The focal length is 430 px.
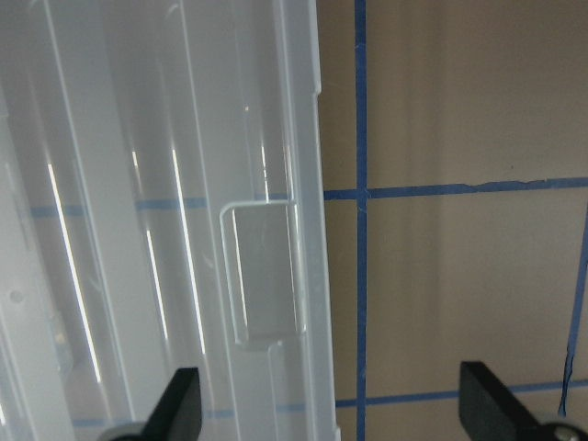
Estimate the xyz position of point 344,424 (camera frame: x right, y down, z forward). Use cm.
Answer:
(5.6, 23.1, 48.4)

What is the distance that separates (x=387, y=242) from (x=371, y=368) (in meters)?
0.15

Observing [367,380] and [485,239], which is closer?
[485,239]

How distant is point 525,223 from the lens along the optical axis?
1.422ft

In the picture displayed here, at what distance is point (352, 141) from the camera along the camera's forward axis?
1.316 feet

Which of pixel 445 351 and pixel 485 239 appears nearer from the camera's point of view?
pixel 485 239

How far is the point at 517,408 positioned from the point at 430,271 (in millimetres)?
337

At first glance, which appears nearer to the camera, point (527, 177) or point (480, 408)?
point (480, 408)

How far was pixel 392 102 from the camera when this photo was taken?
39.4 cm

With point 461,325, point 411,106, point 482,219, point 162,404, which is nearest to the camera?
point 162,404

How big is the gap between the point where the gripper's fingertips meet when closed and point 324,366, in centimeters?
10.7

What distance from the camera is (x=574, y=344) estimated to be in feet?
1.56

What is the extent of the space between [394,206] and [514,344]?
21.3 centimetres

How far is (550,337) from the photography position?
0.47 metres

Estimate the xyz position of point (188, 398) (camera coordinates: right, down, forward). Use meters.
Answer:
(-0.032, 0.054, 0.129)

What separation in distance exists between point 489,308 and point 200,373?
1.024ft

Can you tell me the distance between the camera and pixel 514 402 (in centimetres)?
11.6

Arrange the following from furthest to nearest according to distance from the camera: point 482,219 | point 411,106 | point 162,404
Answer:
1. point 482,219
2. point 411,106
3. point 162,404

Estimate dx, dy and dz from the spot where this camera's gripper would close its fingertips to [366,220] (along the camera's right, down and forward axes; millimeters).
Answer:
(58, -57, 262)

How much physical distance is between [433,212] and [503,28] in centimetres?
17.7

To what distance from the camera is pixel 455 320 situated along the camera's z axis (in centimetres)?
45.7

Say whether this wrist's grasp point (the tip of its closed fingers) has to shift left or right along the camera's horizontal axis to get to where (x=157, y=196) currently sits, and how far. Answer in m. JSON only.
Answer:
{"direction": "left", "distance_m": 0.141}

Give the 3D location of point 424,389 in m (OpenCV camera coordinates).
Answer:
(0.144, 0.189, 0.478)

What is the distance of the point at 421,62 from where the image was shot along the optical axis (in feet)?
1.27

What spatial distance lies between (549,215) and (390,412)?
27.3 centimetres

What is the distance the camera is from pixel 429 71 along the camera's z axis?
0.39 m

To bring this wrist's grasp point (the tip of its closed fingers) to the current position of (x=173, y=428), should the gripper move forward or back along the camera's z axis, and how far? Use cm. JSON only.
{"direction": "back", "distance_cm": 4.6}
